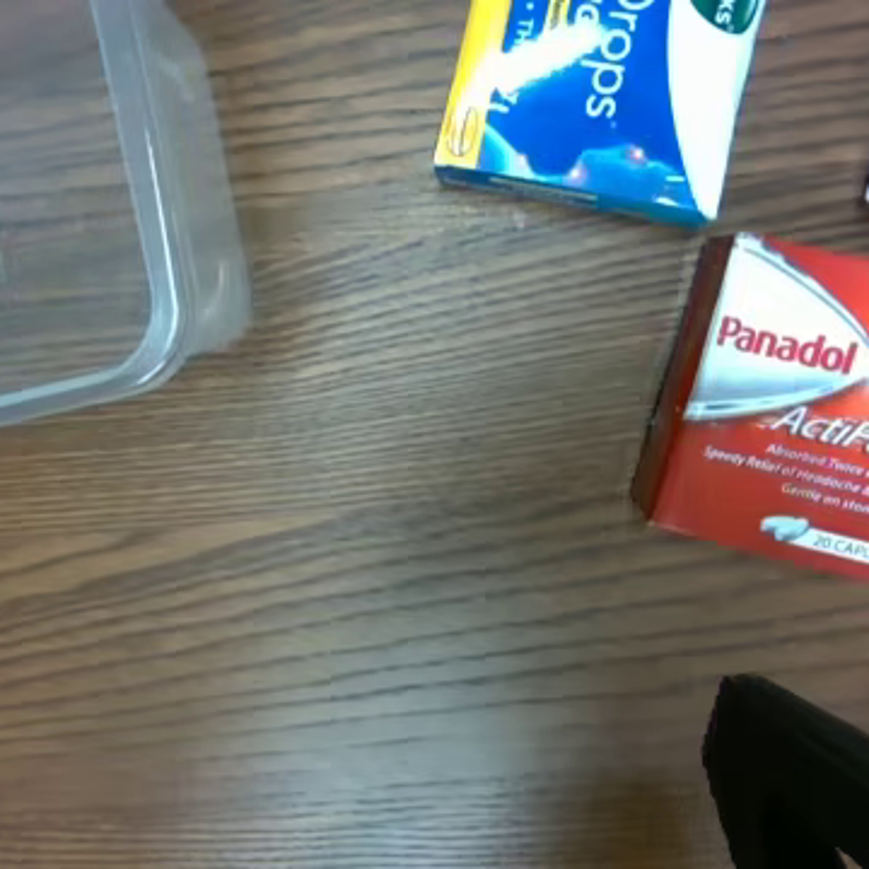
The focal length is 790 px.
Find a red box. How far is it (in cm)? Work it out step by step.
Location: (831, 346)
Edge pixels: (776, 555), (857, 259)
Size in the image = √((857 − 776)² + (555 − 259)²) = 307 px
True size ≈ 8.4 cm
Depth = focal length × true size ÷ size in the image = 790 × 8.4 ÷ 307 = 21.6 cm
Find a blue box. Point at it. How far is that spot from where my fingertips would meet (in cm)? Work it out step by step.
Where the fingertips would meet: at (322, 719), depth ≈ 9.5 cm
Blue box: at (590, 119), depth ≈ 21.8 cm
Forward = object depth − fingertip depth = 21.8 − 9.5 = 12.3 cm
Right of the fingertips ≈ 7.5 cm
Down from the fingertips ≈ -12.2 cm
Distance = √(forward² + right² + down²) = √(12.3² + 7.5² + (-12.2)²) = 18.9 cm
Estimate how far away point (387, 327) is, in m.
0.27
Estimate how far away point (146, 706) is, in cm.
30.2
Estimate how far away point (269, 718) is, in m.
0.29
